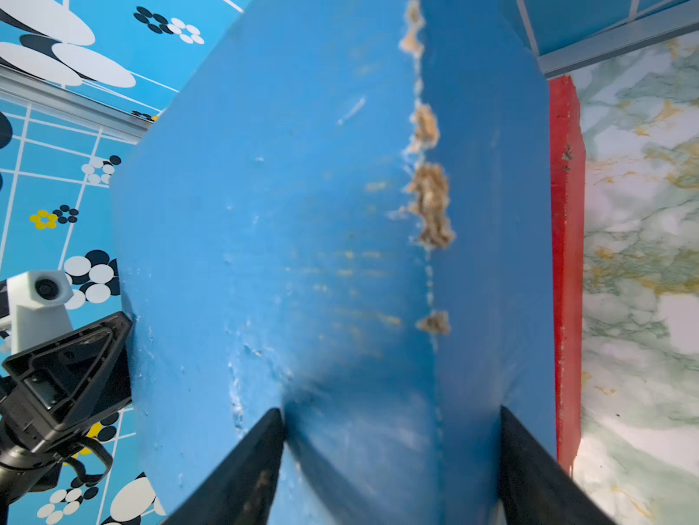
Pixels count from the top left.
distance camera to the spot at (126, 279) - 28 centimeters
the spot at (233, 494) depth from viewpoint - 7 centimeters
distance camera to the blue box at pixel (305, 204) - 7 centimeters
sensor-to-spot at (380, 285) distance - 6 centimeters
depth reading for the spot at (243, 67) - 9 centimeters
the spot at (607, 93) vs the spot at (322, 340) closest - the spot at (322, 340)
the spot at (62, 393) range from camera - 26 centimeters
